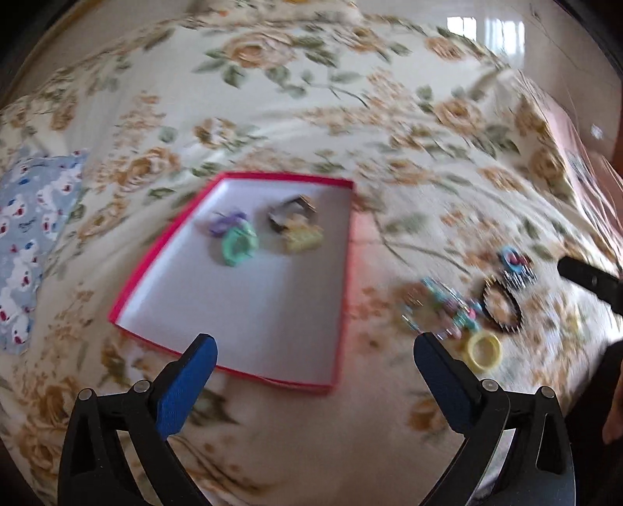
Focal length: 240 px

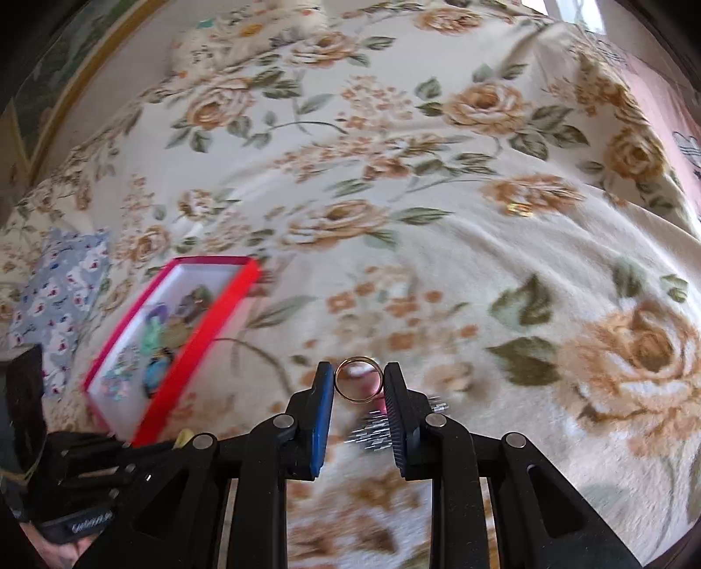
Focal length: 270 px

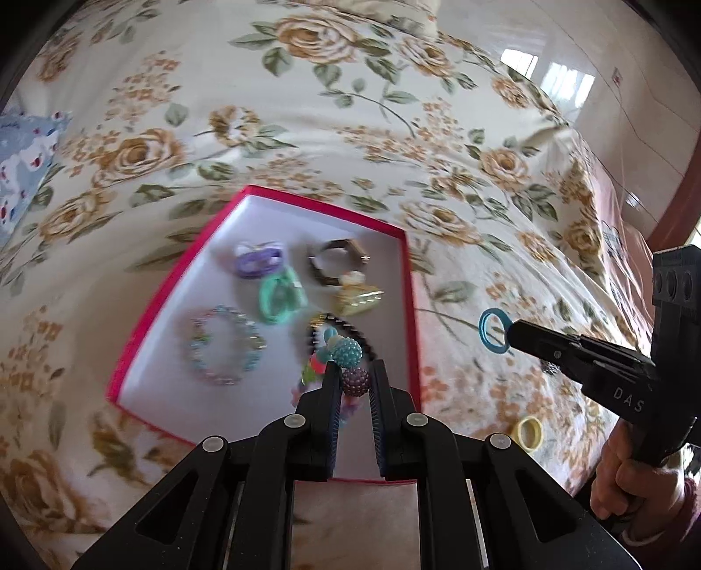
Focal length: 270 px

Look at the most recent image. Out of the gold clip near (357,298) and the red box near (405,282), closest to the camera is the gold clip.
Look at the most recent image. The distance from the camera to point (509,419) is 8 inches.
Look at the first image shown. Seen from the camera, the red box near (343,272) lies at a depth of 9 inches.
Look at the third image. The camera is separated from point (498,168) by 23 inches.
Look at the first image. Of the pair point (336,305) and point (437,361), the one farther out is point (336,305).
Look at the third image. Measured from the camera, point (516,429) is 8 inches away.
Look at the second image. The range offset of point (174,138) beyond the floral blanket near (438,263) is 8 inches.
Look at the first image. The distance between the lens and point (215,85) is 17 inches.
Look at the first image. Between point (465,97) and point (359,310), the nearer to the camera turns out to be point (359,310).
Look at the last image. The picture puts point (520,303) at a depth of 13 inches.
